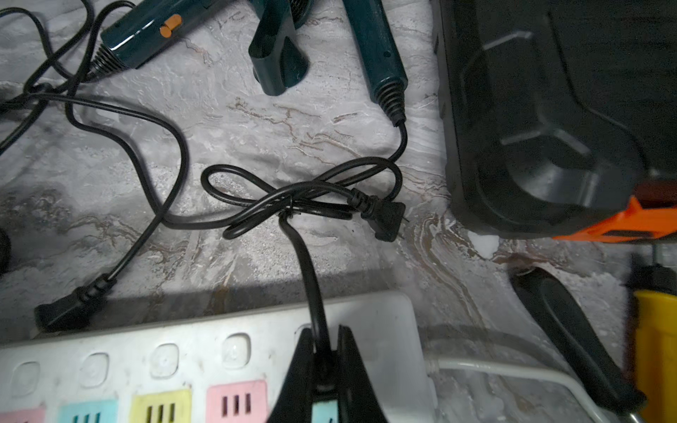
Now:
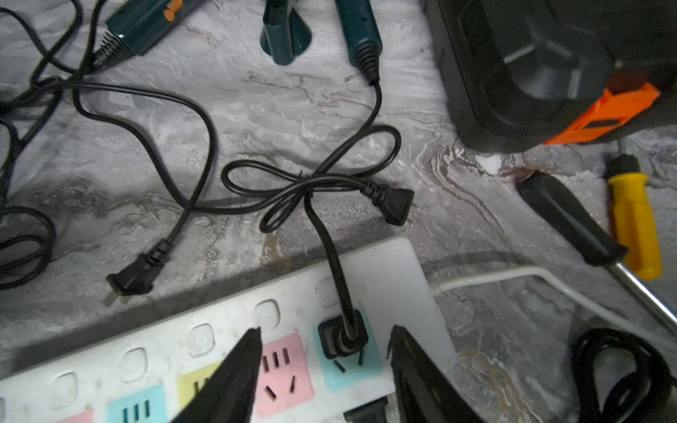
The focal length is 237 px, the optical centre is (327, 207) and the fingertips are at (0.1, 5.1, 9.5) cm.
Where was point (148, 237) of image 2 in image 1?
[100, 263]
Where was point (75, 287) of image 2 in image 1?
[20, 305]
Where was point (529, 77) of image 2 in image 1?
[527, 171]
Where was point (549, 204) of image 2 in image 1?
[548, 315]
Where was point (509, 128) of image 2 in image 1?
[501, 220]
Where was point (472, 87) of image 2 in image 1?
[465, 159]
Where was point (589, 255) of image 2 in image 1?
[595, 392]
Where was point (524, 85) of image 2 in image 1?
[520, 179]
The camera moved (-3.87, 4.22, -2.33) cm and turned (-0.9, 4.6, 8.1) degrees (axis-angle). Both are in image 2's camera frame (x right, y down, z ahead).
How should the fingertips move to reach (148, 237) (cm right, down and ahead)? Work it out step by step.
Same point in image 1: (100, 263)
Lens distortion: small
Without the rotation = (100, 263) rotated by (0.9, -4.6, -8.1) degrees = (73, 299)
Disparity in x = 73 - 148 = -75 px
Pixels from centre = 73 - 327 = -254 px
Depth = (focal length · move right - pixels from centre · move ahead) / disparity = (237 · (-3.87) - (-254) · (-2.33)) / (-75) = (-917.19 - 591.82) / (-75) = -1509.01 / (-75) = 20.1 cm
Right of the camera = (x - centre x) · depth / focal length = (148 - 327) · 20.1 / 237 = -15.2 cm
Down from the camera = (y - centre y) · depth / focal length = (237 - 207) · 20.1 / 237 = 2.5 cm
Offset = (right, down, depth) - fingertips = (-15.2, 2.5, 20.1) - (0.1, 5.1, 9.5) = (-15.3, -2.6, 10.6) cm
Would closing now pinch that exact spot? no
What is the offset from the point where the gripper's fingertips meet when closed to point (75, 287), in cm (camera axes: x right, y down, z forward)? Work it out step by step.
Same point in image 1: (20, 305)
Lens distortion: small
Without the rotation = (20, 305) rotated by (0.9, -4.6, -8.1) degrees = (-14, 360)
Disparity in x = -14 - 75 = -89 px
Pixels from centre = -14 - 327 = -341 px
Depth = (focal length · move right - pixels from centre · move ahead) / disparity = (237 · (-3.87) - (-341) · (-2.33)) / (-89) = (-917.19 - 794.53) / (-89) = -1711.72 / (-89) = 19.2 cm
Right of the camera ≈ -20.5 cm
Down from the camera ≈ 6.1 cm
Offset = (right, down, depth) - fingertips = (-20.5, 6.1, 19.2) - (0.1, 5.1, 9.5) = (-20.6, 1.0, 9.7) cm
Would closing now pinch that exact spot? no
